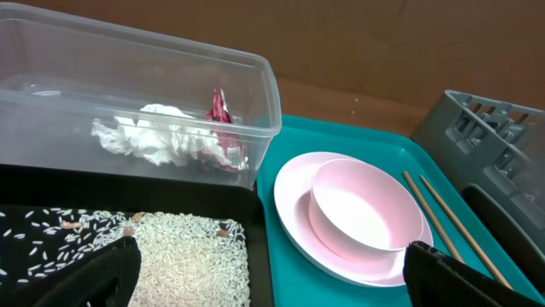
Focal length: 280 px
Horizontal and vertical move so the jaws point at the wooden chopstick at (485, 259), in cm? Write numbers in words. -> Right by twenty-five centimetres and down by eighteen centimetres
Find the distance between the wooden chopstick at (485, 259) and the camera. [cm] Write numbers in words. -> Thirty-three centimetres
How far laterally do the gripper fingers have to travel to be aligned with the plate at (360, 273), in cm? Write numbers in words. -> Right by nine centimetres
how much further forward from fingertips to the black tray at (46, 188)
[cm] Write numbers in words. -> Thirteen centimetres
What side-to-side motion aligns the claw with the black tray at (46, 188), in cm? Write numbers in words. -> Left by twenty centimetres
